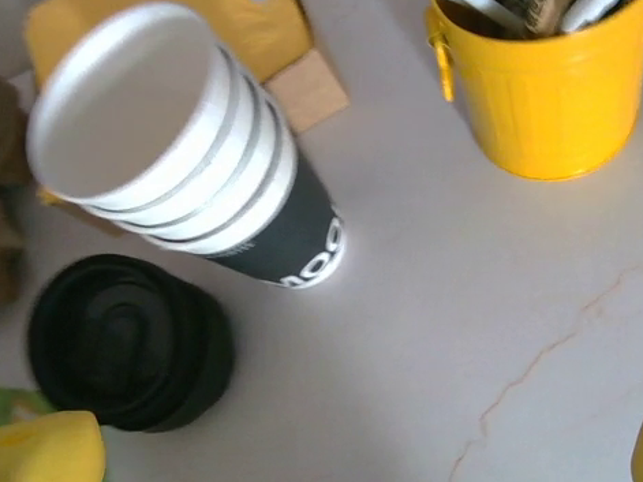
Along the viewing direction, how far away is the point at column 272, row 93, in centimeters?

Approximately 33.8 cm.

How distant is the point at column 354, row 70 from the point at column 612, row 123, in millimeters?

About 186 mm, straight-line.

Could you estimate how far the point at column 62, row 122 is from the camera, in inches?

Somewhere near 9.0 in.

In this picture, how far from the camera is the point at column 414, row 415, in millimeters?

I'd say 277 mm.

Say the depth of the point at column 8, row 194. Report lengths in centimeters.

Looks like 48.8 cm.

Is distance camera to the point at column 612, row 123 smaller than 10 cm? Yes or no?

no

